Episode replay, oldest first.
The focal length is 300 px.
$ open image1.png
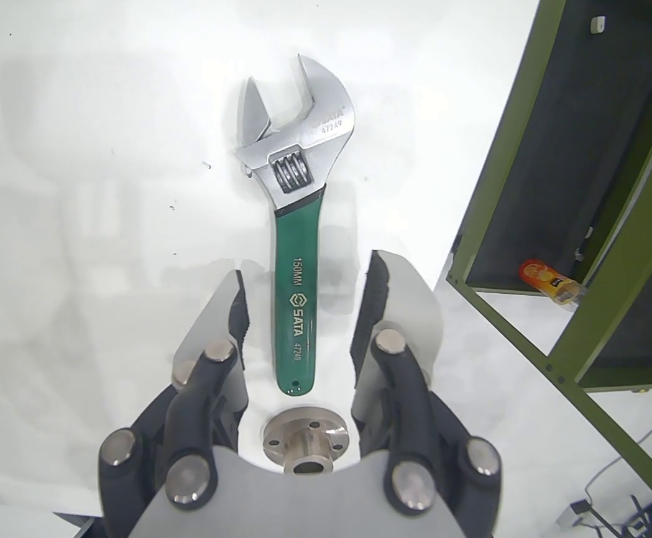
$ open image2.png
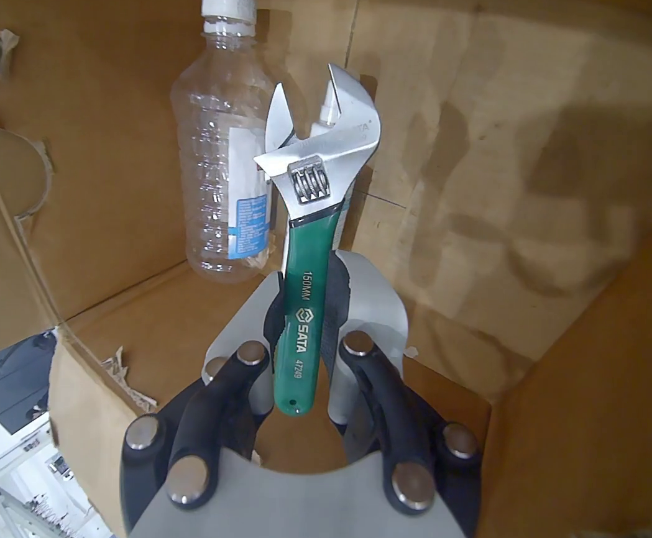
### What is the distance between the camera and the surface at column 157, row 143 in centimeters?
about 21.1 centimeters

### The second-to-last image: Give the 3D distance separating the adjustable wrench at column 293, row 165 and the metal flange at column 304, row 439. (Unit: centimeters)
about 15.2 centimeters

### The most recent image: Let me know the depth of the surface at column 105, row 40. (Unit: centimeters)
about 15.5 centimeters

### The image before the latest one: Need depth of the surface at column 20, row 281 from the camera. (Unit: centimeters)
about 12.0 centimeters

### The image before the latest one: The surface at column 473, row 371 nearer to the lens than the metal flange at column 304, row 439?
nope

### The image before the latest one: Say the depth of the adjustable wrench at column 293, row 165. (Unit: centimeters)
about 10.6 centimeters

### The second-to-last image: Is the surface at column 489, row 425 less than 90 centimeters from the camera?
nope

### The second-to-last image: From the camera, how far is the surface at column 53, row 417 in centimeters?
about 16.0 centimeters

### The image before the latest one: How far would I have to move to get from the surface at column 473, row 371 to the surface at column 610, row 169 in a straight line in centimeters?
about 75.0 centimeters

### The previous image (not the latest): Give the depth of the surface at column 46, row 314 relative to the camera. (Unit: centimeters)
about 12.9 centimeters

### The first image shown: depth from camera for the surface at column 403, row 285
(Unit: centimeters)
about 10.3 centimeters

